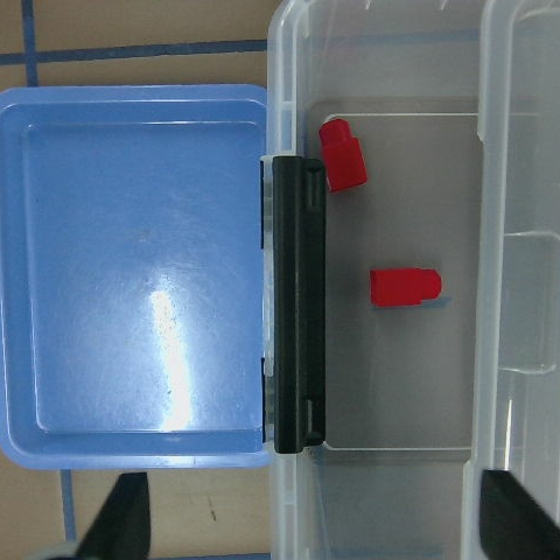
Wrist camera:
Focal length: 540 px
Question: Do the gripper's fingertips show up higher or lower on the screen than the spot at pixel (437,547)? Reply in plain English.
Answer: The gripper's fingertips are higher in the picture.

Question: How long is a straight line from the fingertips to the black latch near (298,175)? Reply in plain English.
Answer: It's 19.7cm.

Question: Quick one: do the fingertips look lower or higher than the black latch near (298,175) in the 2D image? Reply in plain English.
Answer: In the 2D image, the fingertips appear lower than the black latch near (298,175).

